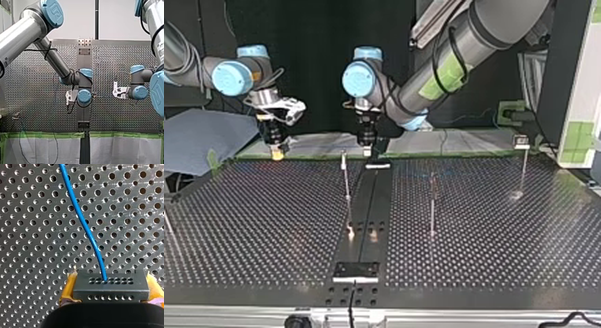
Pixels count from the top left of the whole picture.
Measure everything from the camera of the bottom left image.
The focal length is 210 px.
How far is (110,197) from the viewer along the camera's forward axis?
279 millimetres

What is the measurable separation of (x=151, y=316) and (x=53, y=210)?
25.2 cm

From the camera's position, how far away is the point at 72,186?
0.937ft

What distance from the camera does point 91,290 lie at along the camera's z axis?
4.33 inches

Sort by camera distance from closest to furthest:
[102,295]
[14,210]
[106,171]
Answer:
1. [102,295]
2. [106,171]
3. [14,210]

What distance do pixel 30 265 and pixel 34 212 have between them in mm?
88

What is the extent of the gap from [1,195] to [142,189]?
20.2 cm

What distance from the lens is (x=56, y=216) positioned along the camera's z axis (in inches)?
12.10

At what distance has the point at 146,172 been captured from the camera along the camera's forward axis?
0.849ft

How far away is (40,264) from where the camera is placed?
0.341m

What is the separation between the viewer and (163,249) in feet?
0.938

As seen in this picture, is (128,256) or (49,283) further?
(49,283)

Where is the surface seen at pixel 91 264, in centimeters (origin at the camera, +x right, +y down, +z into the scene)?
(1.4, 2.9, 32.1)

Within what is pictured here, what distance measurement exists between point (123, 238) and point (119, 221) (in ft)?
0.081

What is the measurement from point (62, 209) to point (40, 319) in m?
0.210

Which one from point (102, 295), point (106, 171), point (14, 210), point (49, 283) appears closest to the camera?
point (102, 295)

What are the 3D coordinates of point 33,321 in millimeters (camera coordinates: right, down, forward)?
(-88, 137, 386)

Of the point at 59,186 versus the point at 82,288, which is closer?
the point at 82,288

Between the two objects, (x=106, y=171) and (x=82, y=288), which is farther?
(x=106, y=171)

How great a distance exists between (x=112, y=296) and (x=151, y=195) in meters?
0.198

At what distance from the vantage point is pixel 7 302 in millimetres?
384

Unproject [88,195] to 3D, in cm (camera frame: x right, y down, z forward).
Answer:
(0.9, -7.0, 28.6)

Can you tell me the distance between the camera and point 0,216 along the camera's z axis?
332 millimetres
